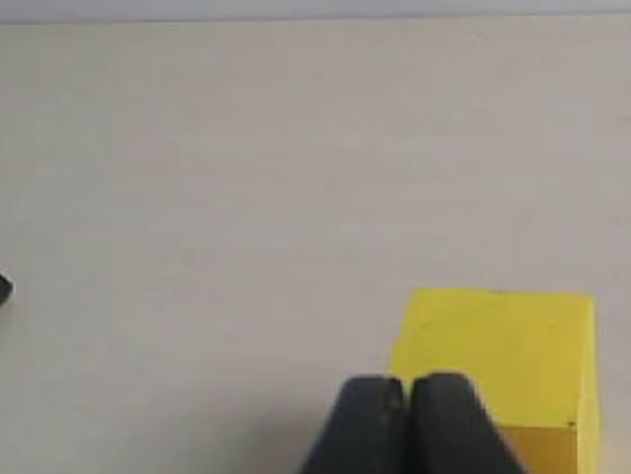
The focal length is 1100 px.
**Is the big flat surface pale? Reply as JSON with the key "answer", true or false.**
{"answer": true}

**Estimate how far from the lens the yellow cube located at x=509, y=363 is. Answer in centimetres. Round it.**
31 cm.

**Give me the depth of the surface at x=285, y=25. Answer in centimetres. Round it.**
69 cm.

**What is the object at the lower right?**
a yellow block

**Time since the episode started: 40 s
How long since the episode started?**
40 s

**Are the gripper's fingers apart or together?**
together

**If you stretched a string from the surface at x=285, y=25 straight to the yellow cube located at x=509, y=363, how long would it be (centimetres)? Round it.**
42 cm.

